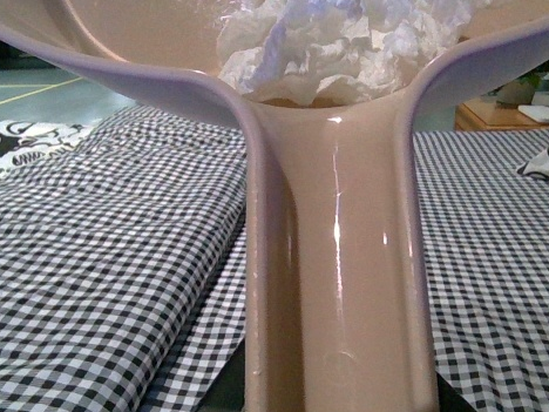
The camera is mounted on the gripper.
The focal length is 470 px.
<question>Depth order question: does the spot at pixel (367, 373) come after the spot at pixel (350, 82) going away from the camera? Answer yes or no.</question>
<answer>No.</answer>
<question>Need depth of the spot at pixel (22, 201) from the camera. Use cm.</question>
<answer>About 80.8 cm.</answer>
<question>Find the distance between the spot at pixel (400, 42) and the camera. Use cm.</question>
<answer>About 12.0 cm.</answer>
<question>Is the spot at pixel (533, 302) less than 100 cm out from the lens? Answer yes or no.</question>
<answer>Yes.</answer>
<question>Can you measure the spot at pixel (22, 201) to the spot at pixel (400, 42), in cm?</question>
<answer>About 83.0 cm.</answer>
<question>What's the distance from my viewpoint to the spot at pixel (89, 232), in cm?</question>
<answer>About 72.7 cm.</answer>
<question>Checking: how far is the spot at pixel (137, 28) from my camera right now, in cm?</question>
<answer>About 17.1 cm.</answer>
